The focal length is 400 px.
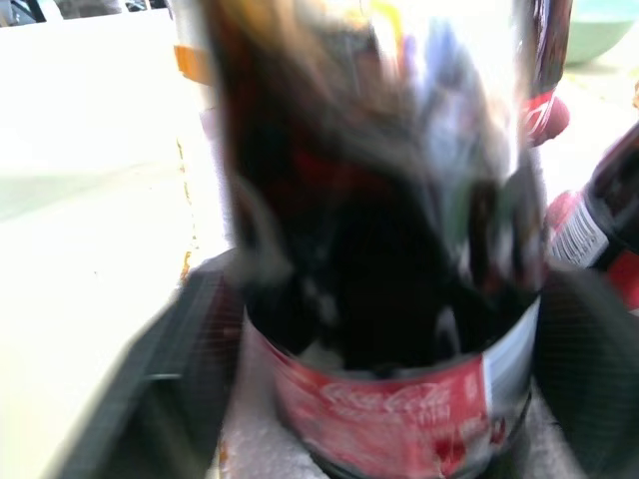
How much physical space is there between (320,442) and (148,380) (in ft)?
0.10

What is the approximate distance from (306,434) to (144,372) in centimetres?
3.0

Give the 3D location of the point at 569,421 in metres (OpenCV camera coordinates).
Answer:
(0.042, 0.030, 0.065)

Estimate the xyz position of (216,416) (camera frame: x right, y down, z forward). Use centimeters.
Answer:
(-1.7, 3.0, 6.6)

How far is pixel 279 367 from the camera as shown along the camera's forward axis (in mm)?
65

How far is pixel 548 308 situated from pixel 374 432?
0.117 feet

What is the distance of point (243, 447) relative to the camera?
7.4 cm

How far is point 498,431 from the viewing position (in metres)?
0.07

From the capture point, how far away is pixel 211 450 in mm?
65

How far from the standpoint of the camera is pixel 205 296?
7.0 cm

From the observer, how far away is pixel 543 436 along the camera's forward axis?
0.07 metres

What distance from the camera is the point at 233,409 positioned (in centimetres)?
7.4

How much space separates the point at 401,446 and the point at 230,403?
1.21 inches

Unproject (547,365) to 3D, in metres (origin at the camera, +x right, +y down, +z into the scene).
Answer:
(0.039, 0.022, 0.067)

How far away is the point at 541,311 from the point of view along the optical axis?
6.7 centimetres

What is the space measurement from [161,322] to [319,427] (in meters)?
0.03

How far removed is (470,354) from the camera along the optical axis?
0.181 feet

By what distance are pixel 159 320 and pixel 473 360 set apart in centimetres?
4.8
